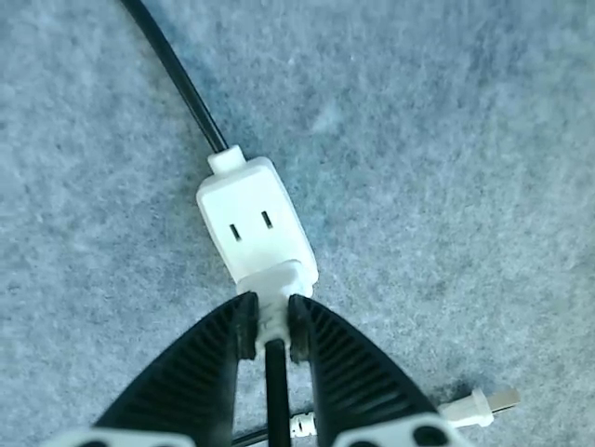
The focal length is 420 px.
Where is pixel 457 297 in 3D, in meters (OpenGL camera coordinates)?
(0.066, -0.032, -0.183)

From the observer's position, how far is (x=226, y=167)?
0.472 ft

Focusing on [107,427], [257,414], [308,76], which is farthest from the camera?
[257,414]

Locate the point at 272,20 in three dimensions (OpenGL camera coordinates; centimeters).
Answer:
(-1.1, 6.7, -13.8)

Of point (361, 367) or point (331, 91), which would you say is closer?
point (361, 367)

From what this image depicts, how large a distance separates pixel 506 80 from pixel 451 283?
0.083 metres

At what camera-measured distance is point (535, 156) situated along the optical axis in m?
0.162

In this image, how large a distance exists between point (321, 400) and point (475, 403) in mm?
135

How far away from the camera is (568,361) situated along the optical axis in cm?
20.2

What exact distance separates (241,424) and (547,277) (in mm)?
153

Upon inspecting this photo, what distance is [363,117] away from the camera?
152 millimetres

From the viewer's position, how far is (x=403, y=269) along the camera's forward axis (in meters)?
0.175

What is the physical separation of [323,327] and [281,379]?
0.057 ft

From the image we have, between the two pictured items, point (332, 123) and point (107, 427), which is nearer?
point (107, 427)

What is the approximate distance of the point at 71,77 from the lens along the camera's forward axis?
0.140m

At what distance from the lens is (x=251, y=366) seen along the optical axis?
0.610ft

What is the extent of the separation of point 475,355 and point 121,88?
18.4 cm

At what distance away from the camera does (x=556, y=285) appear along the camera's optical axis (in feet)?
0.608

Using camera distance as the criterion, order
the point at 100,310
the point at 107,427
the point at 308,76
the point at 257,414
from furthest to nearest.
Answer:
the point at 257,414
the point at 100,310
the point at 308,76
the point at 107,427

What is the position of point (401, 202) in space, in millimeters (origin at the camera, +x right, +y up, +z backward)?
(37, 8, -165)

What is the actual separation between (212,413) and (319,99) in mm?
107

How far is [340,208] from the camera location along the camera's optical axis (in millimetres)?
163

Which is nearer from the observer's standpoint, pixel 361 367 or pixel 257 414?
pixel 361 367
